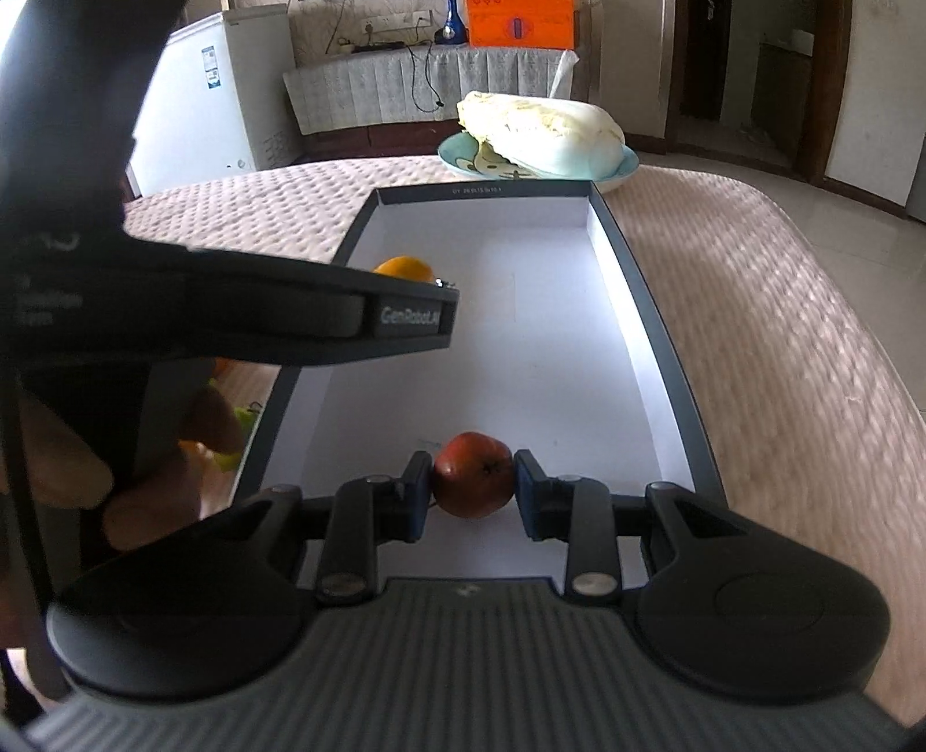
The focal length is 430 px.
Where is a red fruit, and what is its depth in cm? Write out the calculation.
Position in the image: (474, 471)
Edges: (473, 432), (473, 518)
Apparent span = 518 - 432 = 86 px
Physical span ~ 2.7 cm
Depth = focal length * physical span / apparent span = 430 * 2.7 / 86 = 13.5 cm
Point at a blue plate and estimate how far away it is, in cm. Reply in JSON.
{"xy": [461, 153], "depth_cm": 43.2}
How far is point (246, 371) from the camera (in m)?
0.241
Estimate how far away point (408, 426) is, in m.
0.204
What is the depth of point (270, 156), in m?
1.665
